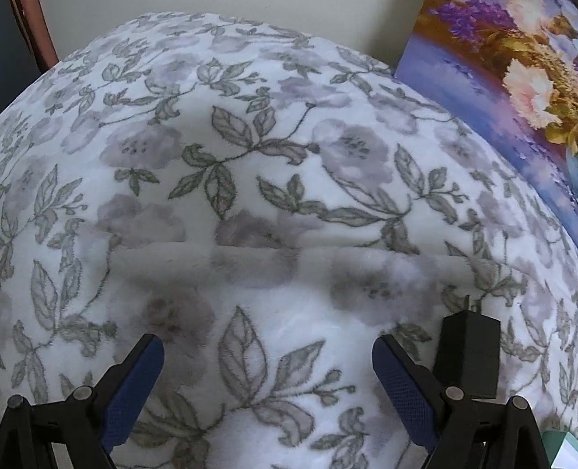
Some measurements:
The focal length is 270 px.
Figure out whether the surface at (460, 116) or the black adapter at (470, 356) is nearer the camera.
The black adapter at (470, 356) and the surface at (460, 116) differ in depth, and the closer of them is the black adapter at (470, 356).

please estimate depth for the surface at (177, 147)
In camera coordinates, the surface at (177, 147) has a depth of 17.7 centimeters.

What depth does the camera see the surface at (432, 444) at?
From where the picture was taken, the surface at (432, 444) is about 5.2 centimeters away.

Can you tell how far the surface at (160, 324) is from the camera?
In this image, the depth of the surface at (160, 324) is roughly 12.4 centimeters.

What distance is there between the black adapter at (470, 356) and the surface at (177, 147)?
The distance from the black adapter at (470, 356) to the surface at (177, 147) is 23.0 centimeters.

